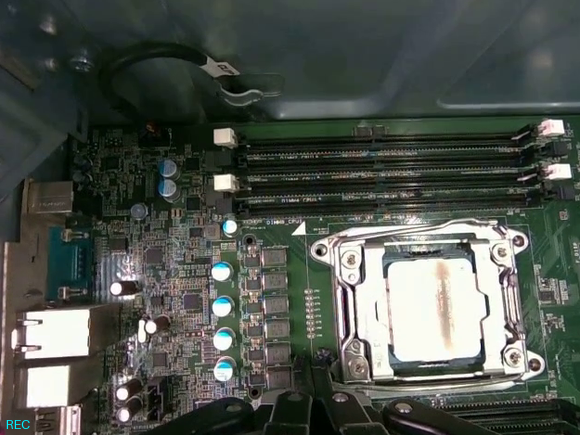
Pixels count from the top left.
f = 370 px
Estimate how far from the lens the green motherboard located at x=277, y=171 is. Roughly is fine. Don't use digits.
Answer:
one hundred seventy-two millimetres
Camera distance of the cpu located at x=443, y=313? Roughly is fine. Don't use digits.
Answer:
one hundred sixty millimetres
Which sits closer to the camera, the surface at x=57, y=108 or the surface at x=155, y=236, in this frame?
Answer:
the surface at x=57, y=108
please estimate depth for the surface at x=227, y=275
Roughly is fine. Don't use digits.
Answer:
one hundred fifty-eight millimetres
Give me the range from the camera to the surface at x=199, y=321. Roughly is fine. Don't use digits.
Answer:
one hundred sixty-two millimetres
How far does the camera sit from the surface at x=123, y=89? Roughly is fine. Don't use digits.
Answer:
one hundred forty-two millimetres
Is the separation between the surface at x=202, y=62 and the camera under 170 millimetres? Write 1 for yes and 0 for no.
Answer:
1
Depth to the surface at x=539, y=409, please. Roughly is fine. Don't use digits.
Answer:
one hundred sixty-one millimetres
